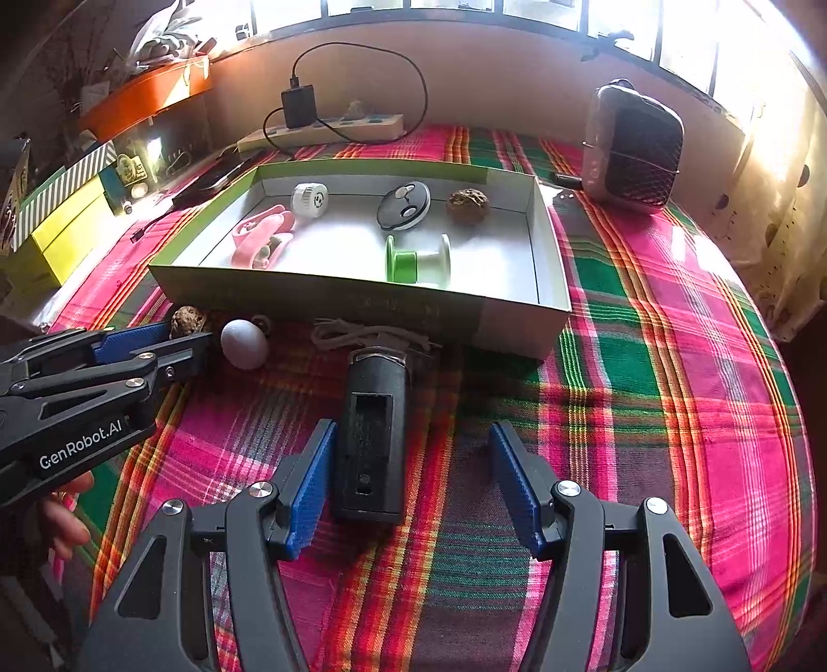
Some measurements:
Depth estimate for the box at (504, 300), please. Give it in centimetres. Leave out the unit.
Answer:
12.0
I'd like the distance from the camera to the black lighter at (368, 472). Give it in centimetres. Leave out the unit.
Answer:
9.7
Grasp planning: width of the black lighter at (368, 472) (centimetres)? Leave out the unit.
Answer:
2.3
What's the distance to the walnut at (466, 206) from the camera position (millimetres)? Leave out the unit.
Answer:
196
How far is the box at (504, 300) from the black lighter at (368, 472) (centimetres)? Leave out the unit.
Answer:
8.1
